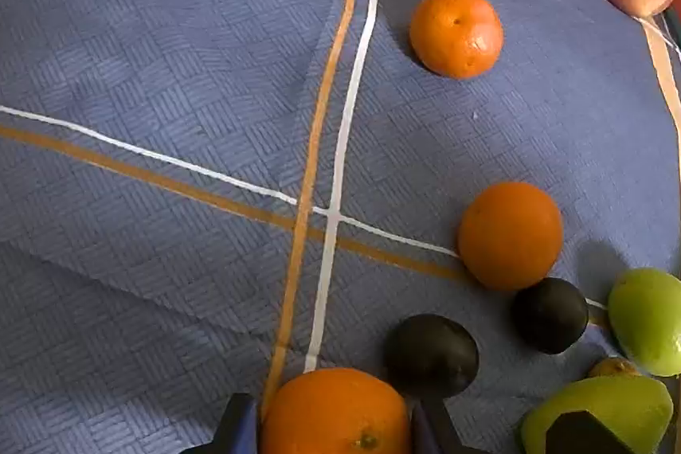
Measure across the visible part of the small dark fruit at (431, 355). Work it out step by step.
Real span ≈ 2.8 cm
Opposite edges: (383, 351), (479, 359)
Span in pixels = √((479 − 383)² + (359 − 351)²) = 96 px
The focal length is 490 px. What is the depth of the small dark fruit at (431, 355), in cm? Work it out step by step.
Distance from the camera = focal length × real span ÷ span in pixels = 490 × 2.8 ÷ 96 = 14.3 cm
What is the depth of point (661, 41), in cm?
26.2
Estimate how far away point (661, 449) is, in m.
0.181
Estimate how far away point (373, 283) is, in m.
0.152
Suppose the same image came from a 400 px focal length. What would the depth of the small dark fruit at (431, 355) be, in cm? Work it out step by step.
Distance from the camera = focal length × real span ÷ span in pixels = 400 × 2.8 ÷ 96 = 11.7 cm
